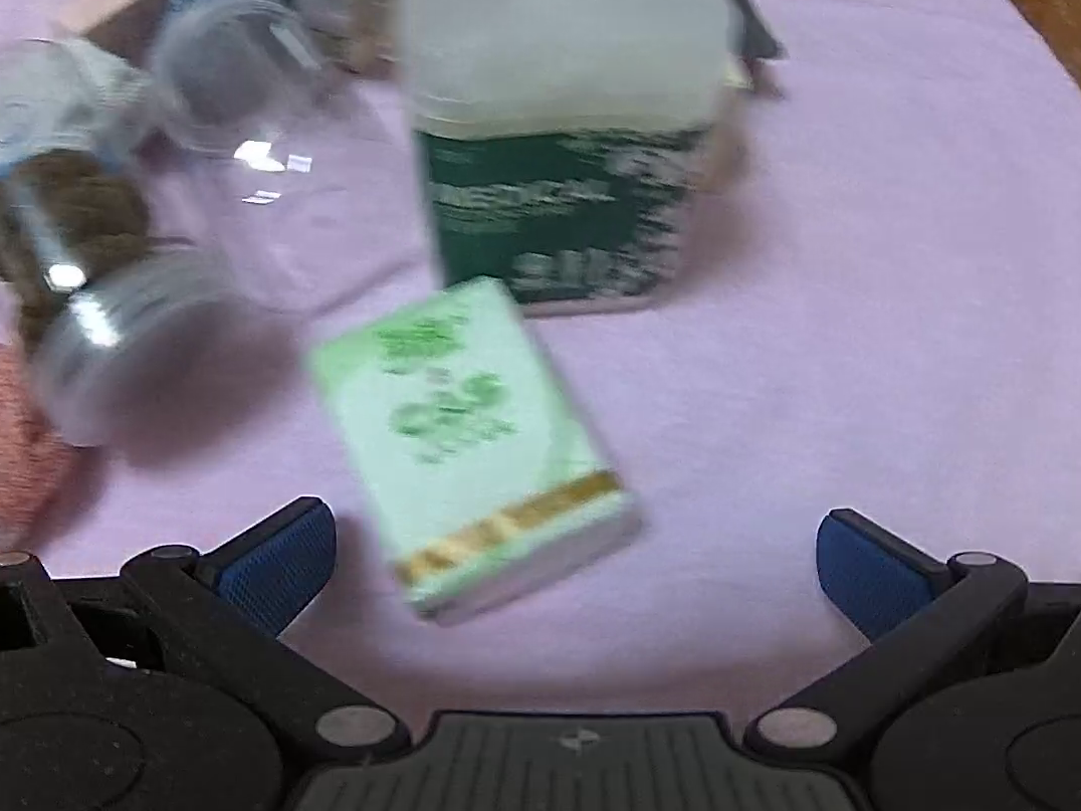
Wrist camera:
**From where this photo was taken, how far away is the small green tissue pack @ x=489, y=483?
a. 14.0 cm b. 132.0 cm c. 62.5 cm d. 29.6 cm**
a. 14.0 cm

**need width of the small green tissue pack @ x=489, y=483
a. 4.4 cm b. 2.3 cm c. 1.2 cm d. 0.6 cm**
a. 4.4 cm

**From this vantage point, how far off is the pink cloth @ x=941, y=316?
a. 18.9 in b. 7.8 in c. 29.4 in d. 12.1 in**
b. 7.8 in

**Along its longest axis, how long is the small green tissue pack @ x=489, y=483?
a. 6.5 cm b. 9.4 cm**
a. 6.5 cm

